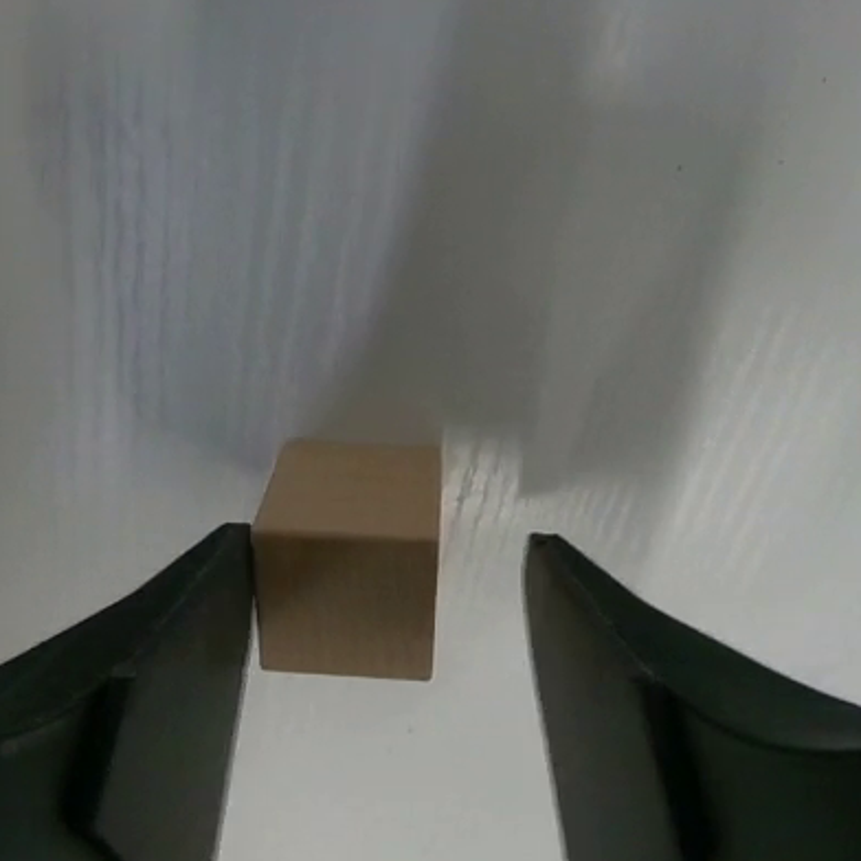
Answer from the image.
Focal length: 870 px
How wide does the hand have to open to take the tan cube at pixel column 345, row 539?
About 2.8 cm.
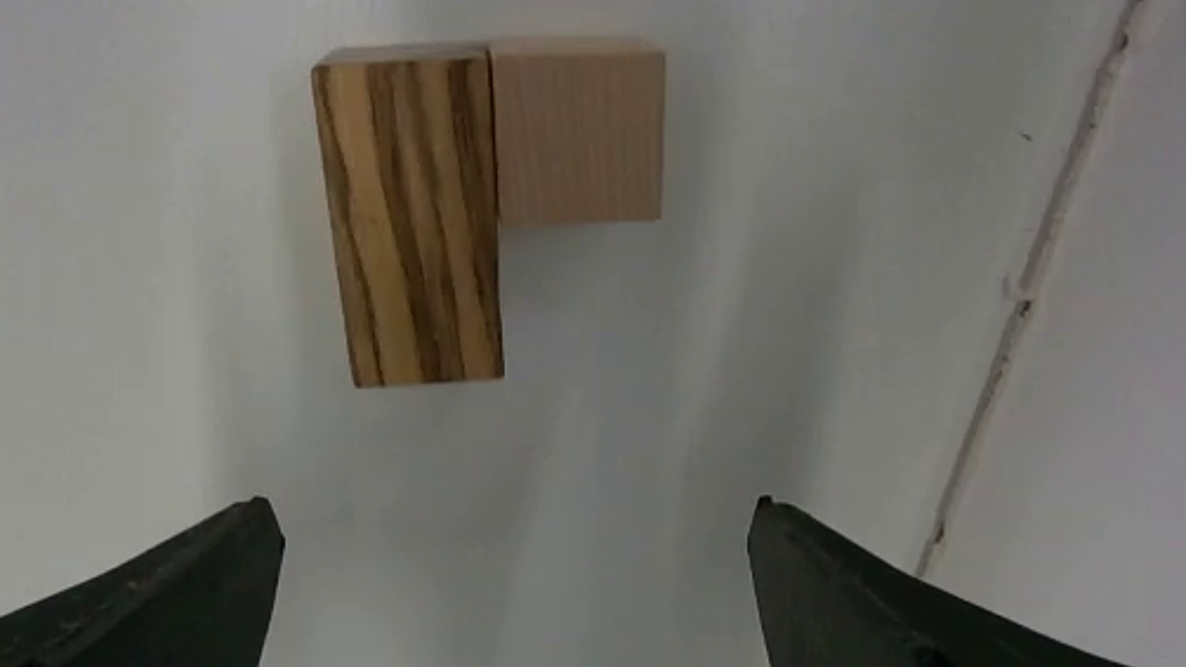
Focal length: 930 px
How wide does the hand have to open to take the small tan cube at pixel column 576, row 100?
About 2.9 cm.
